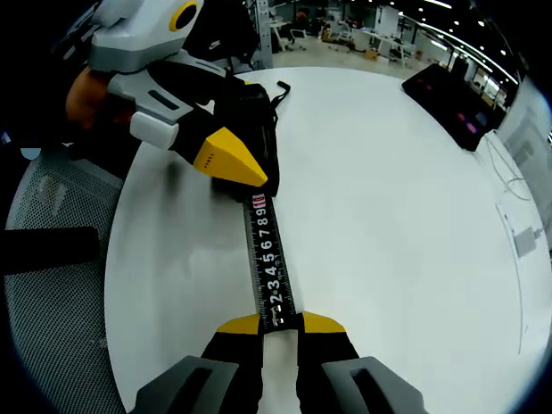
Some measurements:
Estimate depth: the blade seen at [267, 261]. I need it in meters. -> 0.121
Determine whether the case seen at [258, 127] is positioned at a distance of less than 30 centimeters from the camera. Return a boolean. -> True
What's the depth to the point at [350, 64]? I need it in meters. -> 1.786
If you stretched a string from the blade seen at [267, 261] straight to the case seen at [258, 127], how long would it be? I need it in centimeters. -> 9.8
